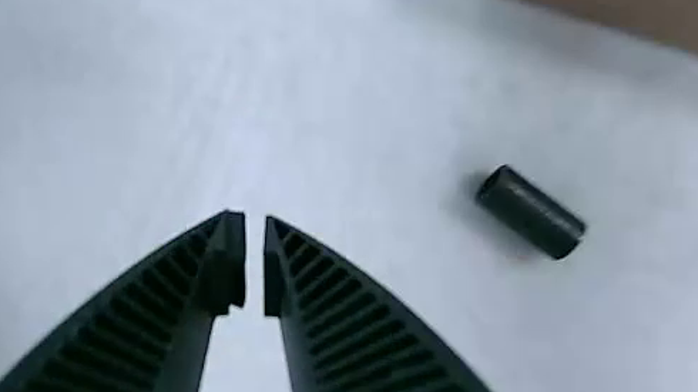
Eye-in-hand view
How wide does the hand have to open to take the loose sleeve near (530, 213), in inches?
0.7 inches
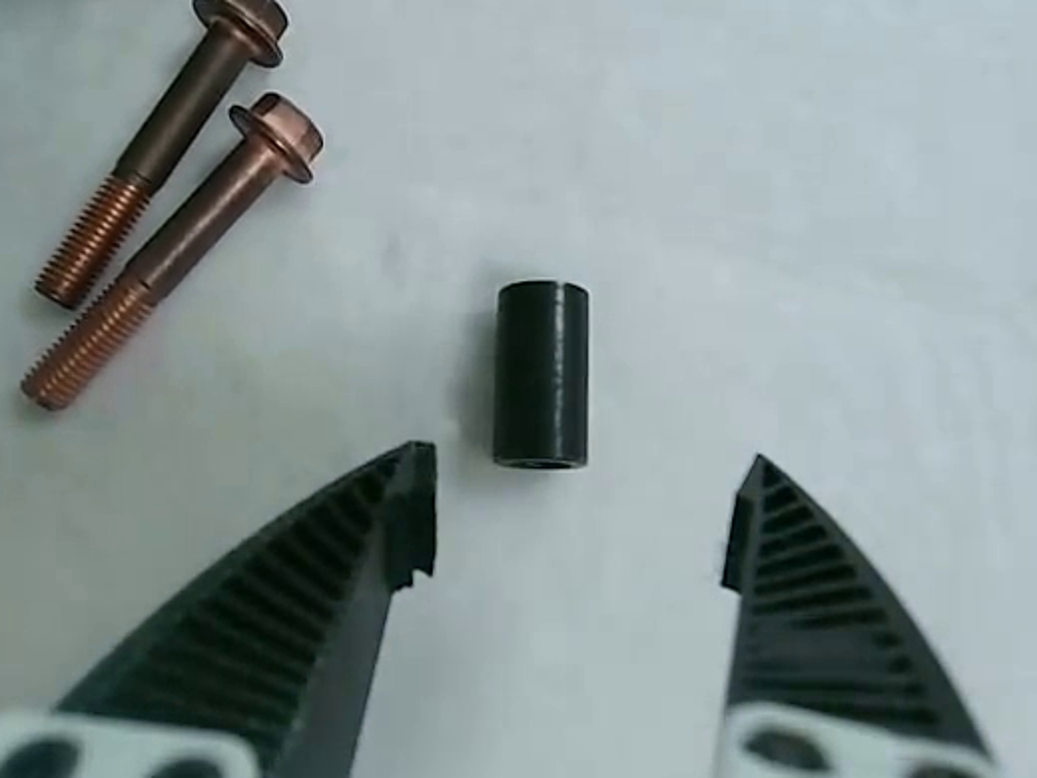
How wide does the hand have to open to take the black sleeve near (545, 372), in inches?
0.7 inches
